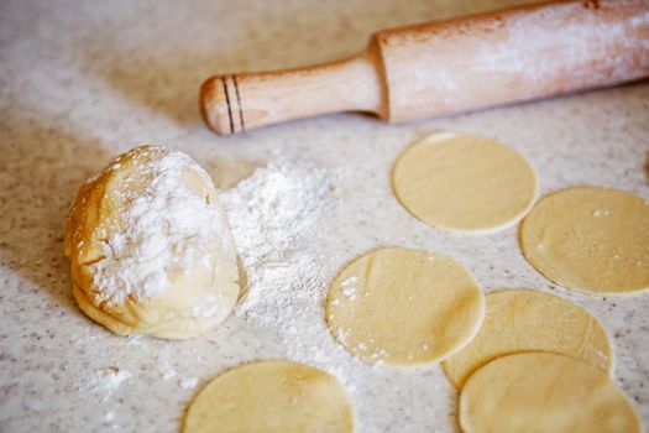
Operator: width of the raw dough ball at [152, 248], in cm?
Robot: 8.5 cm
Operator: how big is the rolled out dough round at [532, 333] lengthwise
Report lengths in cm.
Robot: 7.4 cm
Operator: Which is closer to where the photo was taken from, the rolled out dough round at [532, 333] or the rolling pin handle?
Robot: the rolled out dough round
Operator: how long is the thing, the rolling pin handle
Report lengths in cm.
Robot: 9.9 cm
